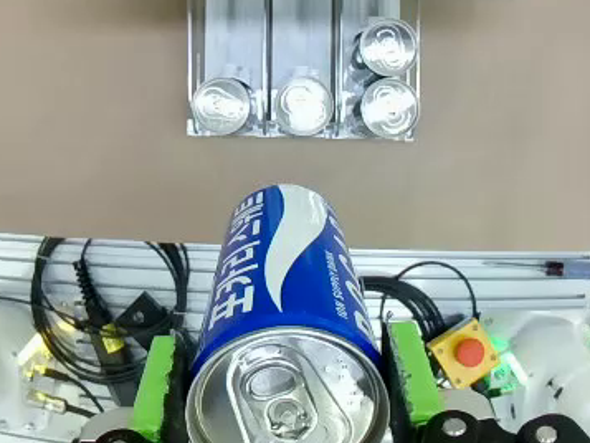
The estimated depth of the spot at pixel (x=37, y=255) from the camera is 81.8cm.
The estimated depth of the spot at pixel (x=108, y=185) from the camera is 66.3cm.
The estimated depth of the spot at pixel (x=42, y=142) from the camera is 65.5cm.
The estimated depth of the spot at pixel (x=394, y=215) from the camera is 66.6cm.
